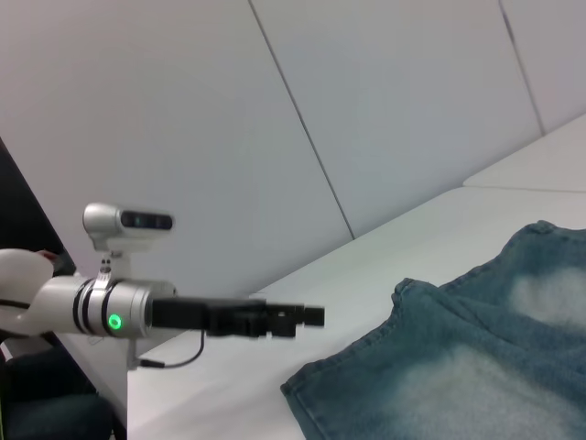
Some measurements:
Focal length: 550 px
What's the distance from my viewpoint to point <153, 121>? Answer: 80.8cm
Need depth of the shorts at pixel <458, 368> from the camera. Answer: 42.4cm
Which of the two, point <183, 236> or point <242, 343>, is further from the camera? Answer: point <183, 236>
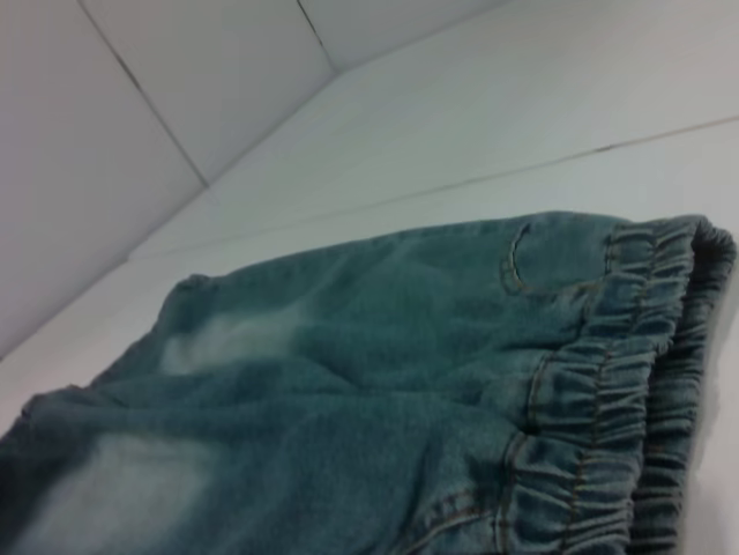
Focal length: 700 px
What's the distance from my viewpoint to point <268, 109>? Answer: 117.6cm
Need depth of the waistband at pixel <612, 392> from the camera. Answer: 24.7cm
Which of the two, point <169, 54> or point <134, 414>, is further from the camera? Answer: point <169, 54>
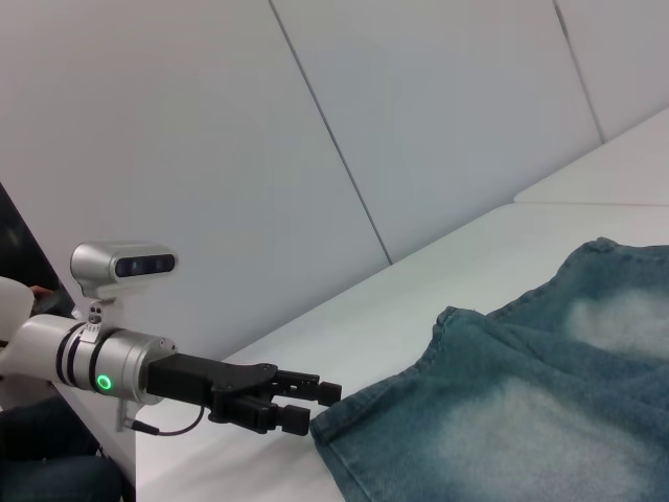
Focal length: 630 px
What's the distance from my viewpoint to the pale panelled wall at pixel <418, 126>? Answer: 90.3cm
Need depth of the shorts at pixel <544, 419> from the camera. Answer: 39.4cm
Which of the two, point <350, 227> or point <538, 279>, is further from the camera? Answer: point <350, 227>
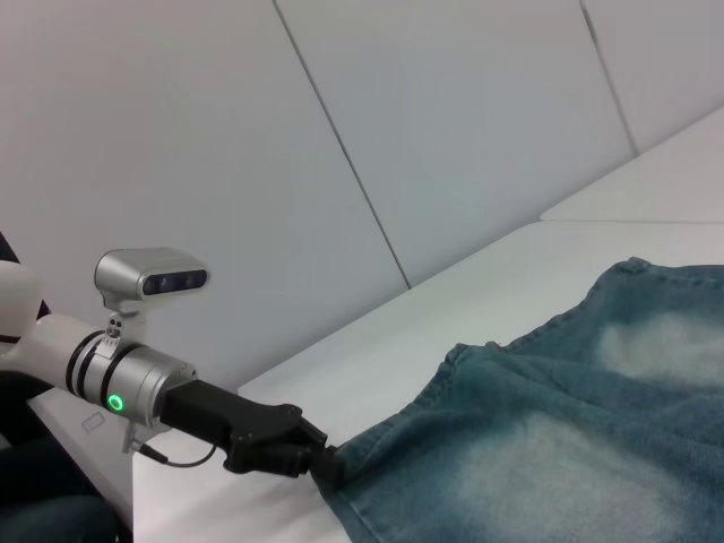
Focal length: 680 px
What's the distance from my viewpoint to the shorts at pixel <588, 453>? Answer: 38.6cm
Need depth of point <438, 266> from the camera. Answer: 92.9cm
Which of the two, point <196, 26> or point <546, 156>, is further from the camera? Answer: point <546, 156>
